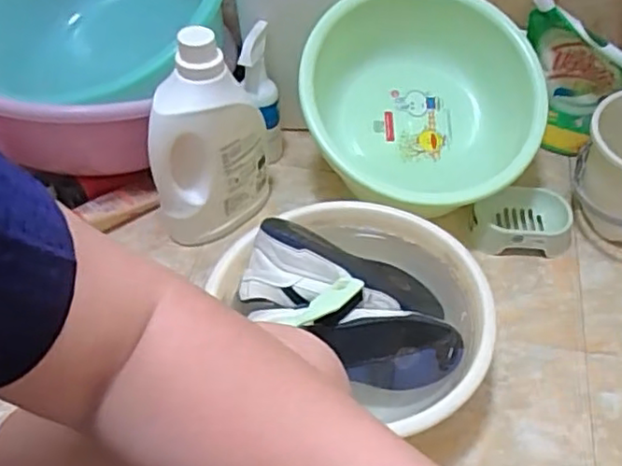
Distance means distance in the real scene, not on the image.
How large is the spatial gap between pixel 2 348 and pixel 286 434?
0.12m

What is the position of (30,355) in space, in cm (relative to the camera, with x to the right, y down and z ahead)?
(-11.1, 5.0, 27.3)

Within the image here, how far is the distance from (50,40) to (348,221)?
1.873ft

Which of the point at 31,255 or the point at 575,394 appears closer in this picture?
the point at 31,255

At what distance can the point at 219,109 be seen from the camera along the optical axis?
34.34 inches

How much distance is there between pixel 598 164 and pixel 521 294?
0.844 feet

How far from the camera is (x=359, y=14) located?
1.03 m

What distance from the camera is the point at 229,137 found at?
0.92m

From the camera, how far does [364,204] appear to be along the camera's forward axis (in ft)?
2.89

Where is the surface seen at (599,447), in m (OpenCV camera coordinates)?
(0.369, 0.275, 0.762)

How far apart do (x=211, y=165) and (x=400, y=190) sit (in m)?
0.27

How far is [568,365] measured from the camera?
32.94 inches

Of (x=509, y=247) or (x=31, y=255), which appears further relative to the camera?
(x=509, y=247)

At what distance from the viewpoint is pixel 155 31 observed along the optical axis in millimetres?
1123

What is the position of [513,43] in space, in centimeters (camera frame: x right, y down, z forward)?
(31.7, -29.4, 96.1)

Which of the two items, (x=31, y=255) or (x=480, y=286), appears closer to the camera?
(x=31, y=255)

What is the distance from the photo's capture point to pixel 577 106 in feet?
3.52

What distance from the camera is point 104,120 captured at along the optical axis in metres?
0.93

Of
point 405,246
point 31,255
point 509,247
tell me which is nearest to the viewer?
point 31,255

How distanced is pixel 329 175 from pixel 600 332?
508 mm

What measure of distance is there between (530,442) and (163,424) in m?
0.63

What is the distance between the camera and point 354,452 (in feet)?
0.92

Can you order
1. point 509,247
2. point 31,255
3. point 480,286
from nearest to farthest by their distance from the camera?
point 31,255 < point 480,286 < point 509,247
